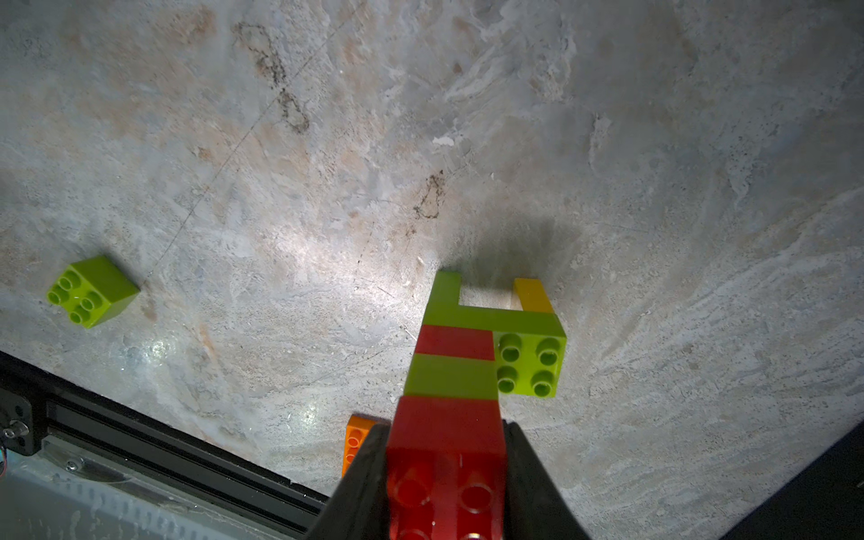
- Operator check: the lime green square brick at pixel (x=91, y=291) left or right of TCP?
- Left.
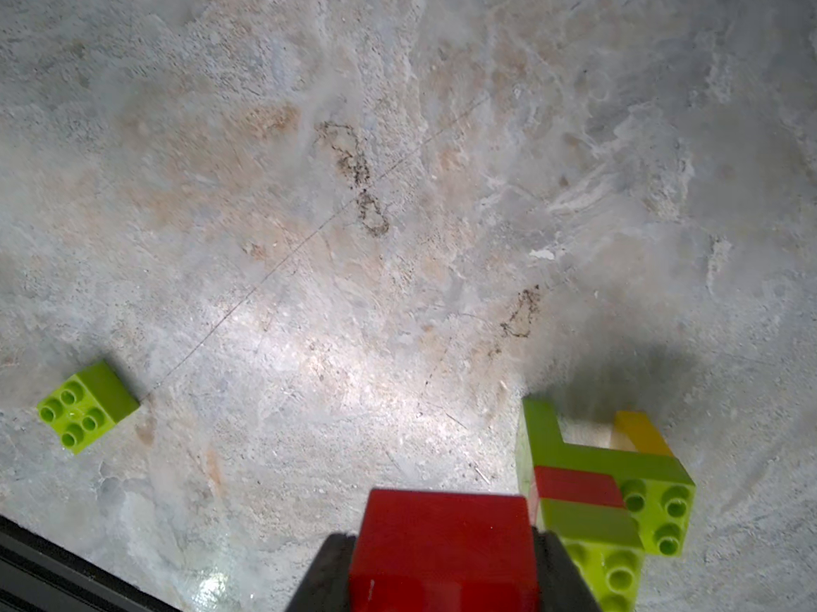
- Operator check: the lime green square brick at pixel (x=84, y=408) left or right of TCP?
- Left.
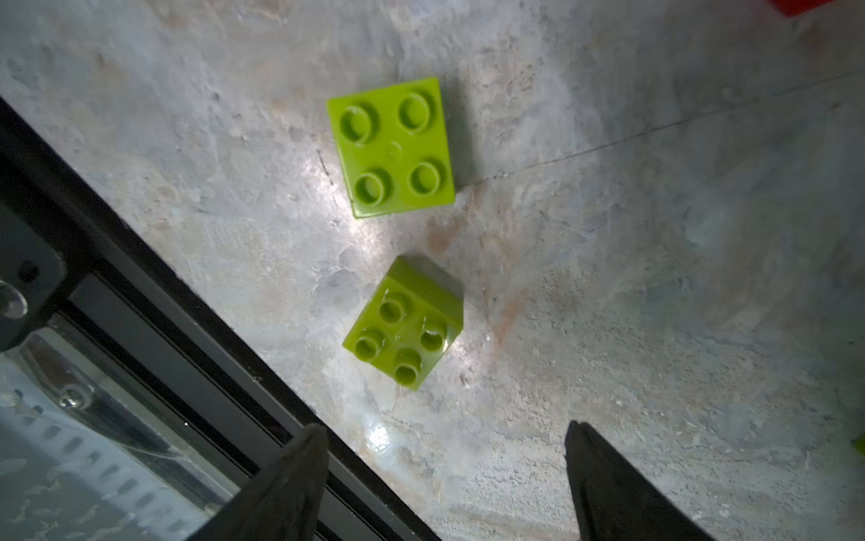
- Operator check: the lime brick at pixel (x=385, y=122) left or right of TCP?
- Left.
